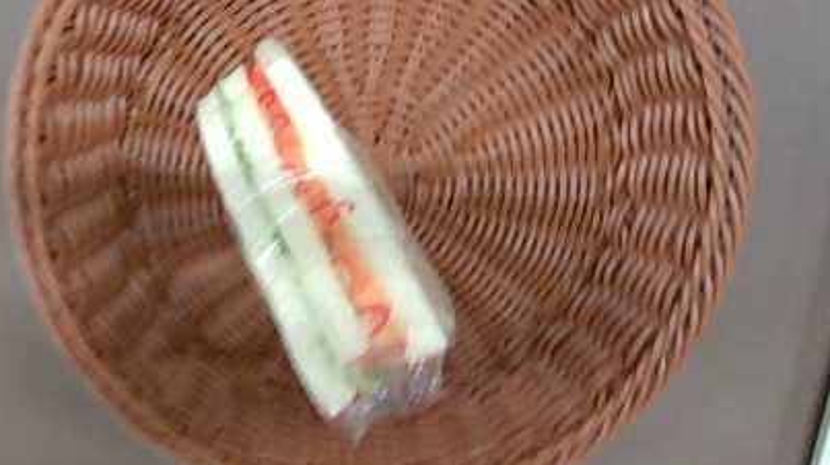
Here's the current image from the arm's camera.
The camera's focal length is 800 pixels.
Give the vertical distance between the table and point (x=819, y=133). It's 0 mm up.
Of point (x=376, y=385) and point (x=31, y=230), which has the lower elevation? Point (x=31, y=230) is lower.
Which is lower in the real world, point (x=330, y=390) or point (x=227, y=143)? Point (x=227, y=143) is lower.
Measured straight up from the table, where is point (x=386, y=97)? It's 18 mm up.
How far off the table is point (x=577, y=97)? Its height is 16 mm.
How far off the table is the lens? It's 366 mm up.
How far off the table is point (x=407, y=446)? It's 32 mm up.
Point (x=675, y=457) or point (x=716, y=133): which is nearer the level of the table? It's point (x=675, y=457).
